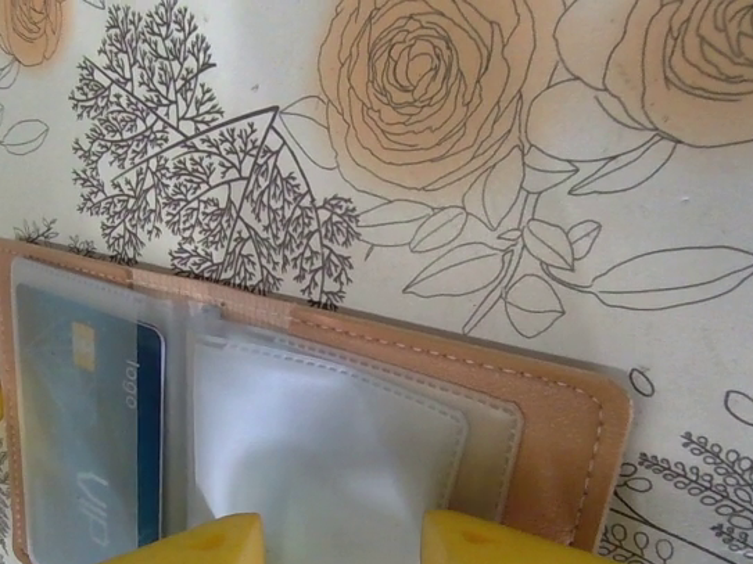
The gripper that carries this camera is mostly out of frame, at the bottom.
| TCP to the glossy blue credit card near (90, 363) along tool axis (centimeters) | 4.5 |
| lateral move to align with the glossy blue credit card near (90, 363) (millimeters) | left 60 |
